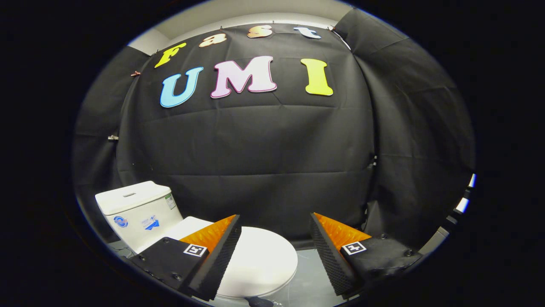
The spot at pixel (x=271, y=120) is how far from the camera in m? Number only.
0.644

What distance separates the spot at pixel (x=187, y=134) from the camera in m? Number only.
0.611

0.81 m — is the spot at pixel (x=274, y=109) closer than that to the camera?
yes

